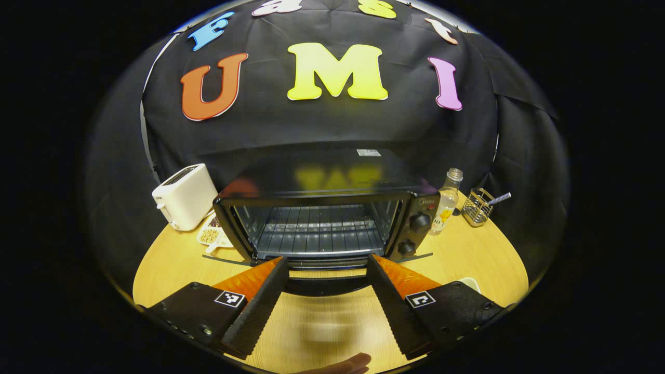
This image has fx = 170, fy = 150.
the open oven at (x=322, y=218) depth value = 13.9 inches
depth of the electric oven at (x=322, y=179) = 8.9 inches
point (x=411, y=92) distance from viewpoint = 17.2 inches
